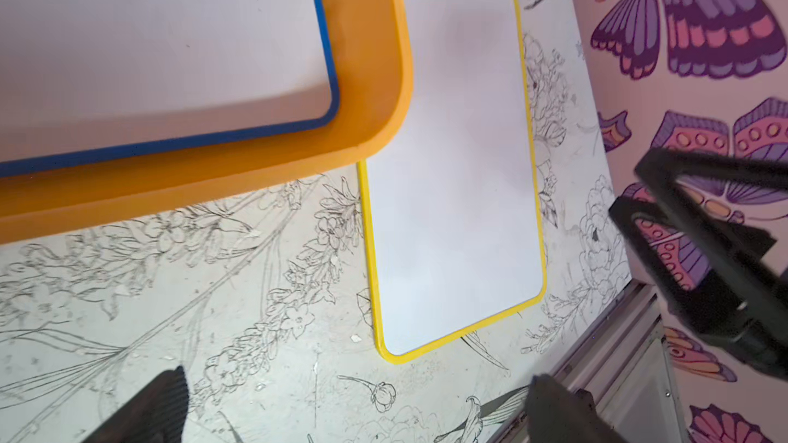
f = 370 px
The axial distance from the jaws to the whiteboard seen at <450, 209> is 212 millimetres.
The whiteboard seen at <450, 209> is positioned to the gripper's right.
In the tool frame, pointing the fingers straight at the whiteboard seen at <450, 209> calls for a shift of 79 millimetres right and 72 millimetres down.
